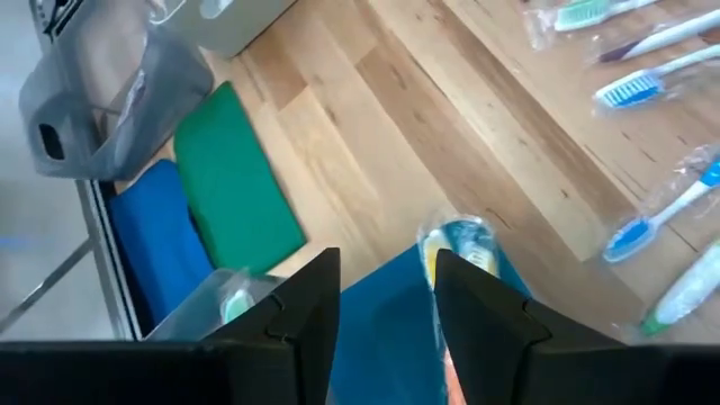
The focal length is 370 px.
What is the depth gap between the gripper fingertips and the toothbrush at (638,88), along the approach direction only?
Approximately 138 millimeters.
In the left-right direction, how far is the toothbrush at (638,88) from the fingers?
160 millimeters to the right to line up with the toothbrush at (638,88).
